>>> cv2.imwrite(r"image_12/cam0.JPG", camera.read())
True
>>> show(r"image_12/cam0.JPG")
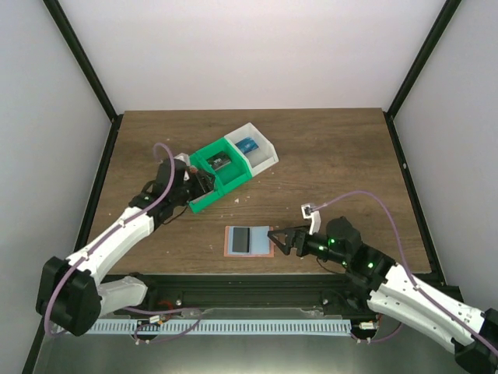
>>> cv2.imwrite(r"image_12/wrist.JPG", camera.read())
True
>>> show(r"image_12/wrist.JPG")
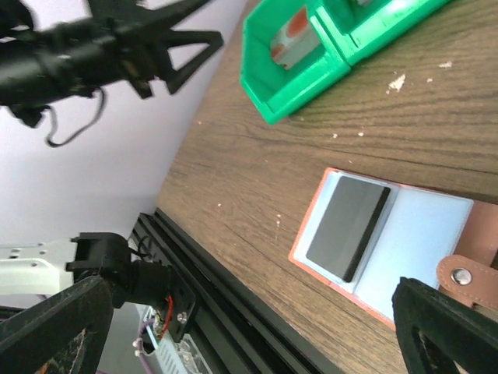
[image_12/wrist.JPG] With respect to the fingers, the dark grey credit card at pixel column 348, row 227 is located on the right.
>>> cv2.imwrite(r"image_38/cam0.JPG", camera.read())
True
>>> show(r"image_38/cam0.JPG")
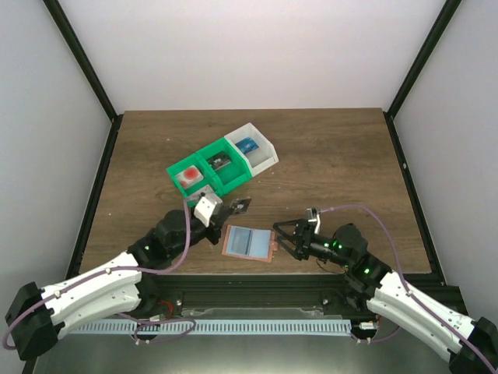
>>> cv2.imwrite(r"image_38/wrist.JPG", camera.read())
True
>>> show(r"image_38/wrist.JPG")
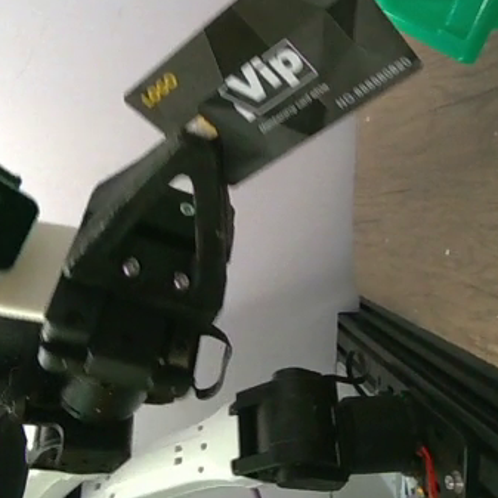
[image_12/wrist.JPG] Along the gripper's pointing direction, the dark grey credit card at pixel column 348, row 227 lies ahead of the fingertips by 15.5 centimeters.
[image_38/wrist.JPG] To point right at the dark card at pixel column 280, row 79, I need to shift 0.4 centimeters left and 3.9 centimeters up.
